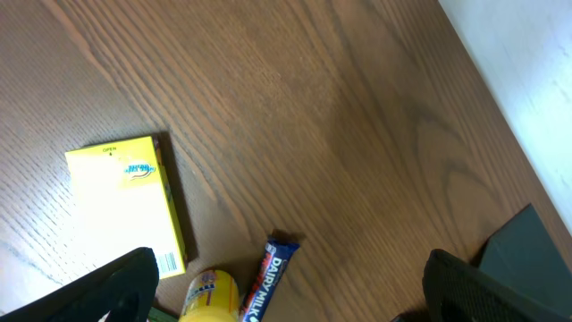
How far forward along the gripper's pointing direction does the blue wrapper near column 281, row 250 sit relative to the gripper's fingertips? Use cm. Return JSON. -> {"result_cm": 17.9}
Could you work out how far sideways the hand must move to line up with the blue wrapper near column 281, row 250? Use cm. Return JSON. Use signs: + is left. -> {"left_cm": 0.8}
